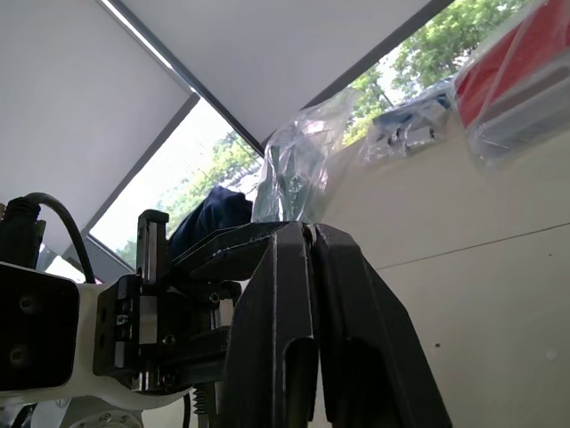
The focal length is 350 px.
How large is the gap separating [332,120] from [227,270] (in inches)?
18.49

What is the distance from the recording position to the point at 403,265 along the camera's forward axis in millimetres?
344

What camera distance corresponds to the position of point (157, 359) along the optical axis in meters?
0.137

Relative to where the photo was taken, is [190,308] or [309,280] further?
[190,308]

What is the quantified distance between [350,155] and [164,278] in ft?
1.592

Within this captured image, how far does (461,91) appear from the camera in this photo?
1.196 feet

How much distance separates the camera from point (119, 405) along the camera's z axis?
146 millimetres

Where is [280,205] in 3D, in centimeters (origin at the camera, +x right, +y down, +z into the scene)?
(0.0, -1.3, 58.4)

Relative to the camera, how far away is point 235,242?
5.44 inches

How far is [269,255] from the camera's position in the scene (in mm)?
76

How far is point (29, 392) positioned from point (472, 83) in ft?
1.327

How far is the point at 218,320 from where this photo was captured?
159 millimetres

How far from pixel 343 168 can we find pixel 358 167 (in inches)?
1.30

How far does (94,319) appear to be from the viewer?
0.145 m

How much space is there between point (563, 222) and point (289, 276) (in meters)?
0.266

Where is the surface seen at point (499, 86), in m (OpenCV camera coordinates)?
(0.200, -0.116, 0.317)

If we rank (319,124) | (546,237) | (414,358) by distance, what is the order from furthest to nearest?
(319,124), (546,237), (414,358)

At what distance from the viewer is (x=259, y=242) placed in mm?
132

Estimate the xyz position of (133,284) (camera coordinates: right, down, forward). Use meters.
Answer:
(-0.061, 0.029, 0.145)

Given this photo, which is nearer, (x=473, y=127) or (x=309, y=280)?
(x=309, y=280)

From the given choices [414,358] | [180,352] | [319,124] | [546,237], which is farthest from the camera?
[319,124]

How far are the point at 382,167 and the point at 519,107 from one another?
0.229 meters
